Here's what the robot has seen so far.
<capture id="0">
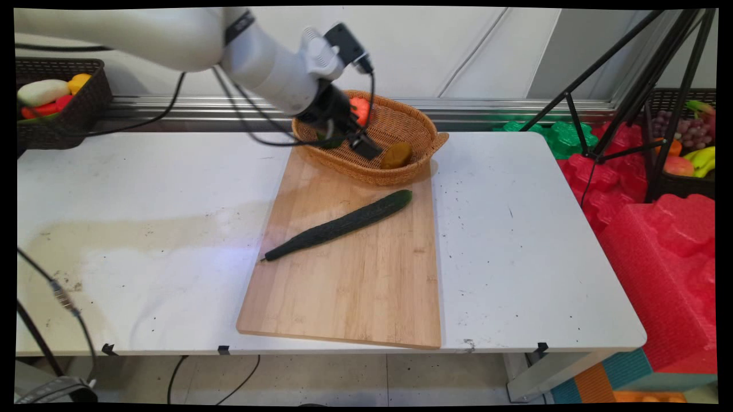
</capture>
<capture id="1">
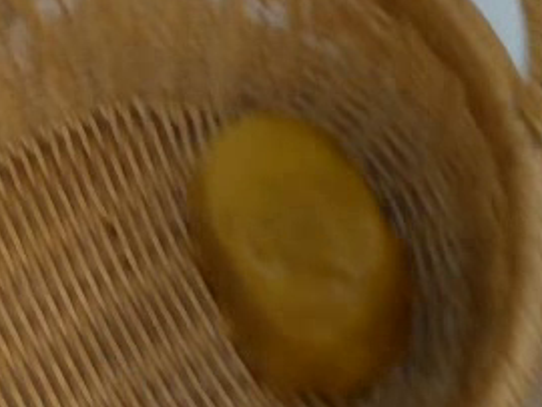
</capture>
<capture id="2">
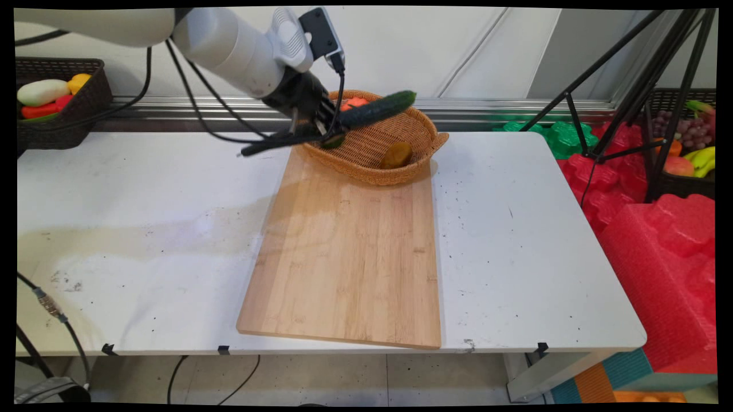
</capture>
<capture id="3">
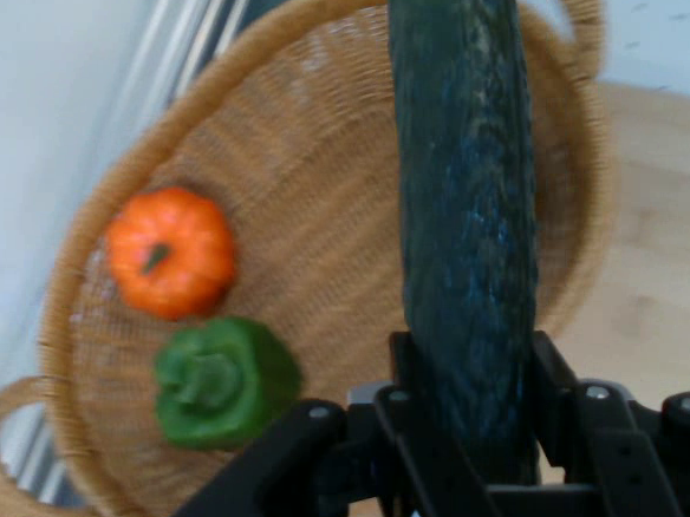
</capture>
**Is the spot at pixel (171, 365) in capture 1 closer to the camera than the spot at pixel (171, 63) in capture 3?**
Yes

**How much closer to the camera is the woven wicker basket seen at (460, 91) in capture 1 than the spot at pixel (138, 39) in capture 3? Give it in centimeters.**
24.3 centimetres

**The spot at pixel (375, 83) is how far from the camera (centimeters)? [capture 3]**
Approximately 45.9 centimetres

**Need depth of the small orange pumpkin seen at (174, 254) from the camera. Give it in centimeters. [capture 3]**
Approximately 42.9 centimetres

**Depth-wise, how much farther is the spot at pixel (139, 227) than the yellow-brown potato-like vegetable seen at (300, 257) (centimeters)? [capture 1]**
Approximately 5.5 centimetres

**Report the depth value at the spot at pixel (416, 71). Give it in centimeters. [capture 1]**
Approximately 37.3 centimetres

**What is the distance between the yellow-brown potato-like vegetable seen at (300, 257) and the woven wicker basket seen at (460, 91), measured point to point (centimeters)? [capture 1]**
Approximately 6.7 centimetres

